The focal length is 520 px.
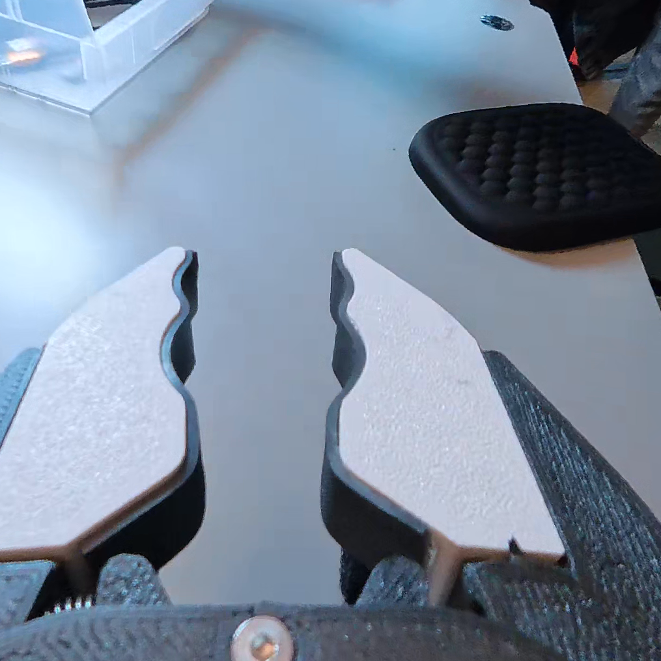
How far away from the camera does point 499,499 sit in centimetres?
7.4

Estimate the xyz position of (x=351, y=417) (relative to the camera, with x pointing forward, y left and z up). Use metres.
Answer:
(0.082, -0.002, -0.013)

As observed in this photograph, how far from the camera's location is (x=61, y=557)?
0.060 m

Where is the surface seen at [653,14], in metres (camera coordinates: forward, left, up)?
(0.869, -0.503, 0.507)

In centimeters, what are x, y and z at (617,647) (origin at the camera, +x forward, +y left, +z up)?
(6.1, -2.8, -3.2)

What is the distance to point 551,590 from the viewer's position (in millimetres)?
65

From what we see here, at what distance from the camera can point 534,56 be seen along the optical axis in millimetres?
510

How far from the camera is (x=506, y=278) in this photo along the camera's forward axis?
0.309 m

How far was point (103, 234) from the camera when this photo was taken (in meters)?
0.262

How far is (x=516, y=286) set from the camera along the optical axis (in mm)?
308

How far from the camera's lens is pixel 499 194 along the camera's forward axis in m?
0.326

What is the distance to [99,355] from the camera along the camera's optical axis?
87 mm
